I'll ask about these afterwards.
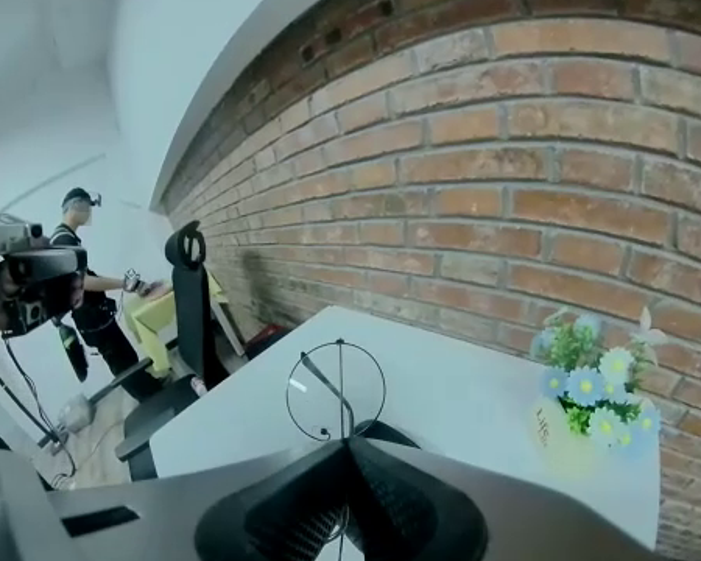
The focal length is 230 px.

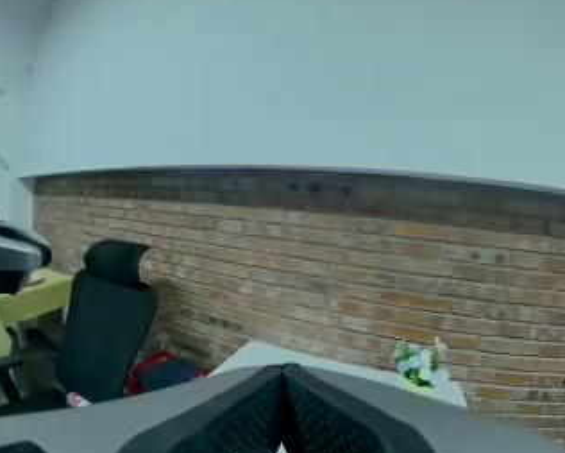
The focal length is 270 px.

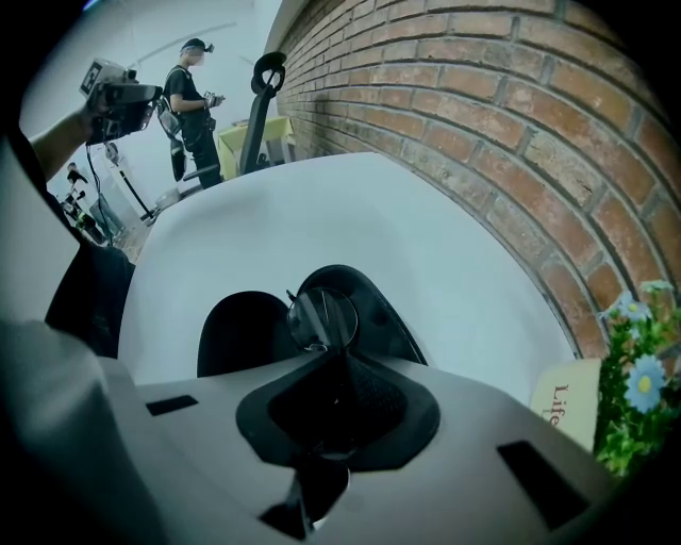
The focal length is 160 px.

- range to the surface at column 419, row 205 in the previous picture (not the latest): 837 millimetres
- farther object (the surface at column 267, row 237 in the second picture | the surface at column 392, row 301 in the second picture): The surface at column 267, row 237 in the second picture
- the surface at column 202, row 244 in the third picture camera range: 192 millimetres
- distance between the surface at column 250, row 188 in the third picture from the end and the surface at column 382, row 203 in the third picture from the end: 531 millimetres
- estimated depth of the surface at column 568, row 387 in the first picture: 167 millimetres
